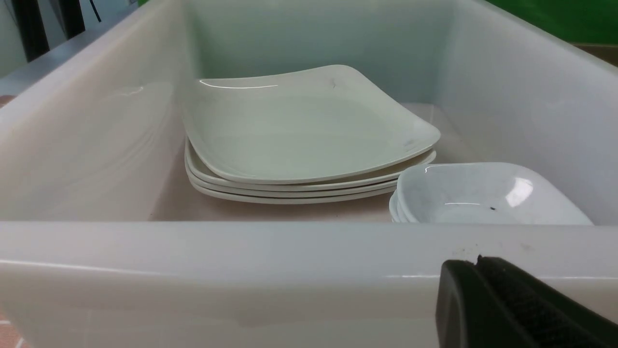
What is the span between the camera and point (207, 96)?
1.740 ft

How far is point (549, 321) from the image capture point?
3.53 inches

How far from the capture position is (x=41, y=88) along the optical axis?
25.5cm

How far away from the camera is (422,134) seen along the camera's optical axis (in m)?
0.447

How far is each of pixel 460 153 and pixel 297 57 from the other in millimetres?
250

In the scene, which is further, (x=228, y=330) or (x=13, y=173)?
(x=13, y=173)

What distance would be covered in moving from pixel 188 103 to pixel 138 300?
1.260 ft

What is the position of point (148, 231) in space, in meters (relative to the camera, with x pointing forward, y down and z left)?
(0.156, 0.019, 0.058)

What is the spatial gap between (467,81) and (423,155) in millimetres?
171

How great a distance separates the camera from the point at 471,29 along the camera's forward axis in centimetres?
52.9

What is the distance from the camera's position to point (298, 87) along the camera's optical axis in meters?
0.568

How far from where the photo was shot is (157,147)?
0.409 meters

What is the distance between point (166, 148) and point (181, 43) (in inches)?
5.90

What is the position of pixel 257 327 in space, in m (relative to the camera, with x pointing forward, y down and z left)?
(0.156, 0.053, 0.019)

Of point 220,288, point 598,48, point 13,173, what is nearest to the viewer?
point 220,288

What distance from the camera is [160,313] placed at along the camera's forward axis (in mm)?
154

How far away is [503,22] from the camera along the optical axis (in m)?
0.464

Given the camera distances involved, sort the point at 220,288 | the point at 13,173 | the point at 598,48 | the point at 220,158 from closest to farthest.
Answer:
the point at 220,288 < the point at 13,173 < the point at 220,158 < the point at 598,48

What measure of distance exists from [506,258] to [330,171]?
0.878 ft

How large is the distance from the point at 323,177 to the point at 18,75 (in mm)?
571

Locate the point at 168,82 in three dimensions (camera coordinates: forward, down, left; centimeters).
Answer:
(45.3, -10.0, 14.7)

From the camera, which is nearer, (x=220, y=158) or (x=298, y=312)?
(x=298, y=312)
